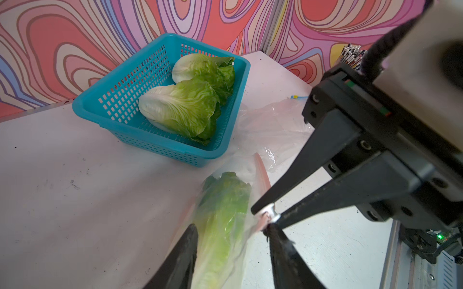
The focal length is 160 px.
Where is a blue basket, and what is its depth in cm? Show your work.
Position in the image: (106, 104)
Edges: (107, 74), (236, 116)
Apparent size = √((236 − 107)² + (116 − 74)²) = 136 px
Actual size ≈ 26.3 cm
Depth = focal length × actual size / apparent size = 160 × 26.3 / 136 = 30.9 cm
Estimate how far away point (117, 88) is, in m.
0.332
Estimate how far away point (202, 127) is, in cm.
33.4
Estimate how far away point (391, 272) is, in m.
0.324
